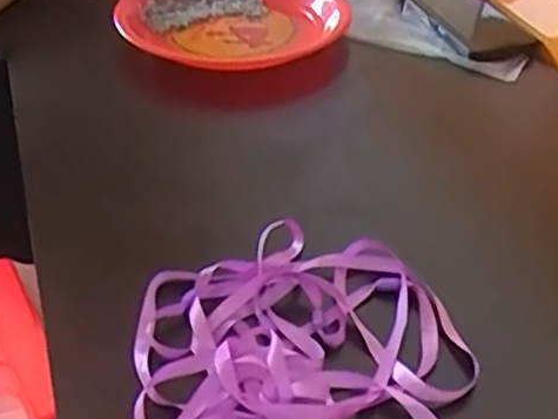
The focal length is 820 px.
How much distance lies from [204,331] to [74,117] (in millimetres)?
429

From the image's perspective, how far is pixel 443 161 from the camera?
2.524 ft

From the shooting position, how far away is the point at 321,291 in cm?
52.7

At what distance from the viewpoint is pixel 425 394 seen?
46.4 cm

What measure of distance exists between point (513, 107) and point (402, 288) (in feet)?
1.115

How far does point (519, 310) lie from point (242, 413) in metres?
0.383

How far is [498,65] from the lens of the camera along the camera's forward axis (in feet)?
2.622

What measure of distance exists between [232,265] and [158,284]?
1.98 inches

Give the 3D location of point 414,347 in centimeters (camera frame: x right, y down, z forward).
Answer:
(8.3, 8.5, 49.5)

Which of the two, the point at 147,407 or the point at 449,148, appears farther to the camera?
the point at 449,148

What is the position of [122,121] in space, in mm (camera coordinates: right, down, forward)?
(-160, -90, 844)

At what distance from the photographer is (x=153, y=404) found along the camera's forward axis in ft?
1.520

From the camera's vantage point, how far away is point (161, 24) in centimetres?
85.4

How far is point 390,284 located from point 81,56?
0.387 m

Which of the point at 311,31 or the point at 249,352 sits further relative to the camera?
the point at 311,31

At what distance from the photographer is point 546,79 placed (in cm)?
80.2

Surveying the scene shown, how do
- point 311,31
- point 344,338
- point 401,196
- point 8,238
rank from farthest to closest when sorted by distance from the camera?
point 8,238 → point 311,31 → point 401,196 → point 344,338

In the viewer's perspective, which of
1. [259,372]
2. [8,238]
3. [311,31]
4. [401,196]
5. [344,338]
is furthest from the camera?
[8,238]

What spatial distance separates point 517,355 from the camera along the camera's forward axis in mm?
740

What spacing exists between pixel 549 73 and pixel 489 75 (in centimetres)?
6.4

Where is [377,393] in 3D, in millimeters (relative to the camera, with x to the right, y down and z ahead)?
(57, 106, 467)

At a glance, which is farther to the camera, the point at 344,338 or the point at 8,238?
the point at 8,238

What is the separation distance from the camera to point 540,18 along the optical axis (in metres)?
1.102
